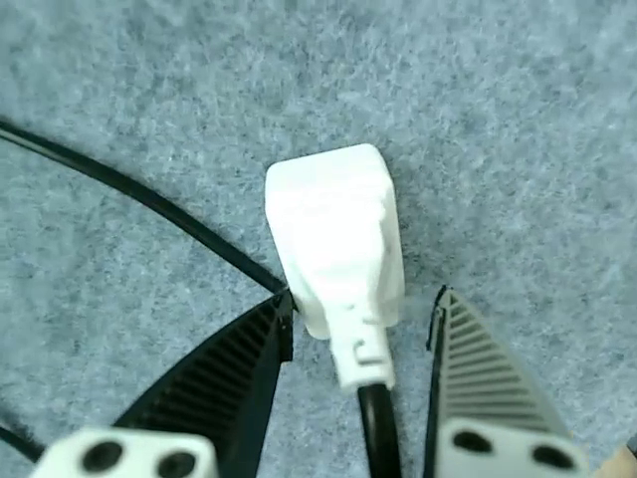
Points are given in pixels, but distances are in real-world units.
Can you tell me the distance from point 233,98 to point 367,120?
3.4cm

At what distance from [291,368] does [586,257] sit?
10.0 cm

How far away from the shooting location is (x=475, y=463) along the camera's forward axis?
70 millimetres

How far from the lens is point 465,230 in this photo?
0.131m

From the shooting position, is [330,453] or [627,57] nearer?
[627,57]

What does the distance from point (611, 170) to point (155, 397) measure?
0.421 feet

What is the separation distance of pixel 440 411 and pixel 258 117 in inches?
3.07

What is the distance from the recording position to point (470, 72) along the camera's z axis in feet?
0.361

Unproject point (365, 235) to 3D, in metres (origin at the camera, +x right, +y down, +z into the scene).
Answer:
(0.011, -0.001, 0.107)

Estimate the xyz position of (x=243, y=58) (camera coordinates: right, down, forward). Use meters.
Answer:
(-0.018, -0.043, 0.105)

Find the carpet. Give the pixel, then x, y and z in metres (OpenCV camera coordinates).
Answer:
(518, 119), at (0.051, -0.031, 0.116)

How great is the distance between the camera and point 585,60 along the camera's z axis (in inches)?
4.34

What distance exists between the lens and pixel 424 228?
13.0 centimetres

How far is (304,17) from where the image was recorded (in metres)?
0.102

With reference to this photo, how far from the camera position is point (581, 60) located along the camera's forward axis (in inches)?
4.34

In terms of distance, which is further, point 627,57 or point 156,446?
point 627,57

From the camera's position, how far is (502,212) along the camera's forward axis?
0.423 feet

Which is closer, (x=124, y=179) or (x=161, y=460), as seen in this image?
(x=161, y=460)
